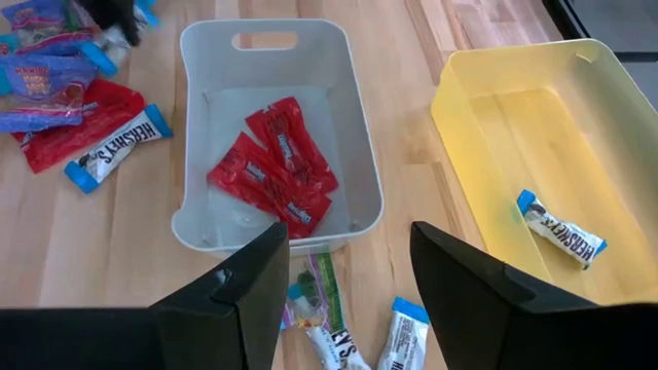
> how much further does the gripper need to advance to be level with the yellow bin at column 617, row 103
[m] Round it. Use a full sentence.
The yellow bin at column 617, row 103 lies ahead of the gripper tips, along the gripper axis, by 0.25 meters.
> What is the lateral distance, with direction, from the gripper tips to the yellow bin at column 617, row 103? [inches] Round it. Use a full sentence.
The TCP must translate sideways to align with the yellow bin at column 617, row 103, by 11 inches right.
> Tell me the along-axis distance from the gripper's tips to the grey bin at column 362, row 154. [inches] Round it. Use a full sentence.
For the fingertips to be even with the grey bin at column 362, row 154, the arm must advance 6 inches.
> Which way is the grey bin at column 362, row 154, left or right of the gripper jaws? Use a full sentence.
The lateral correction needed for the grey bin at column 362, row 154 is to the right.
